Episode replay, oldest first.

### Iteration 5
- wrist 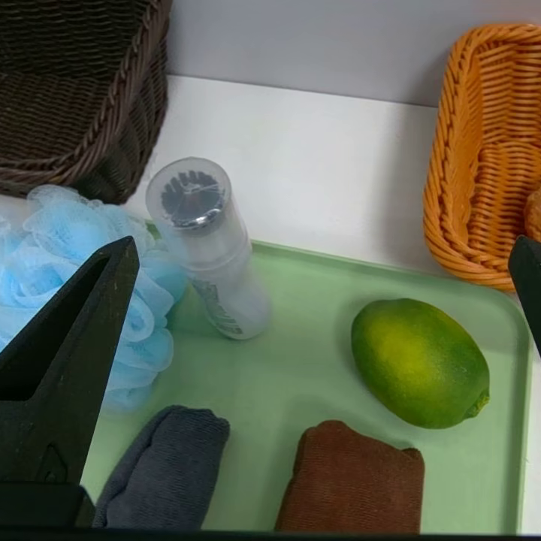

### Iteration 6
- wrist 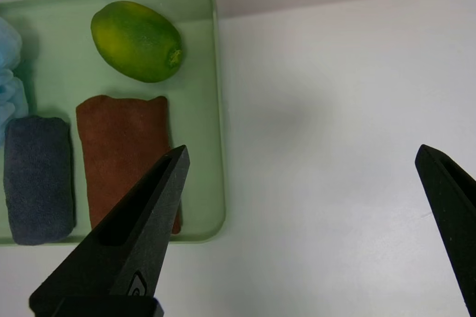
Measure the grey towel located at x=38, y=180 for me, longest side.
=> ~12.8 centimeters.
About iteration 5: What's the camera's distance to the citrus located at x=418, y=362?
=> ~26.4 centimeters.

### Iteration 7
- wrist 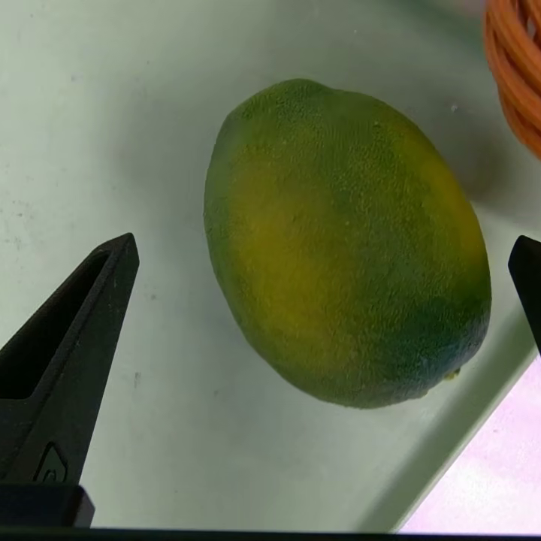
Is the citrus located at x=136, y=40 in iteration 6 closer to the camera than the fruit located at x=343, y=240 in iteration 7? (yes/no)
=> No.
